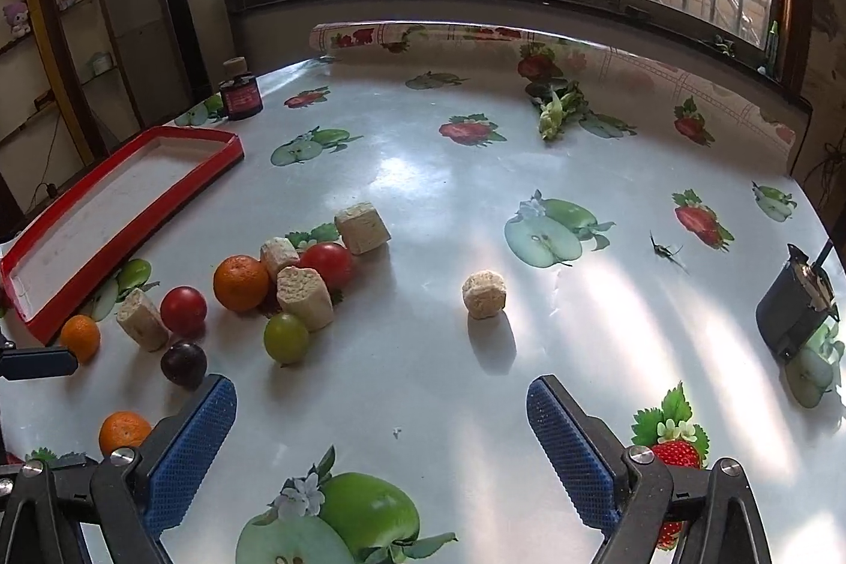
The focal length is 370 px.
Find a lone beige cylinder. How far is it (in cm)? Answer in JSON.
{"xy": [484, 296], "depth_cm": 20.3}
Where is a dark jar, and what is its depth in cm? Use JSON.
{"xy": [241, 96], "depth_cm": 46.6}
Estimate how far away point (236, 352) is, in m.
0.211
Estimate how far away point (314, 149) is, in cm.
38.1
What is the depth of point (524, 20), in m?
1.005
